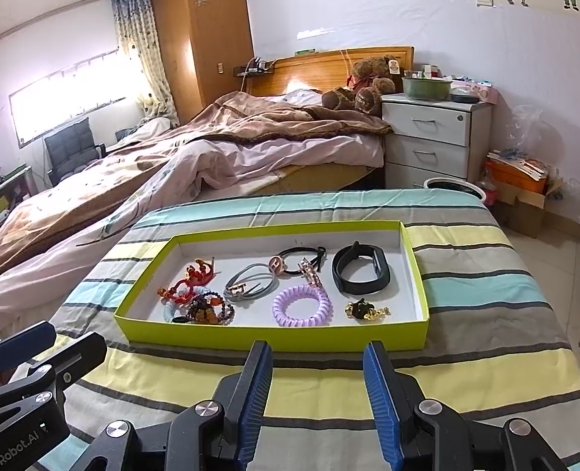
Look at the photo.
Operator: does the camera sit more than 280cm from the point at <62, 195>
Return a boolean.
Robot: False
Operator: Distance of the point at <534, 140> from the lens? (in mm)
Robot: About 1079mm.
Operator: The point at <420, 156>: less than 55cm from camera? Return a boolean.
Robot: False
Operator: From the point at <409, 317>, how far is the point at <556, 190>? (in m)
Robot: About 1.487m.
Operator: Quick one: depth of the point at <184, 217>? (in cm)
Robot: About 50.0cm.
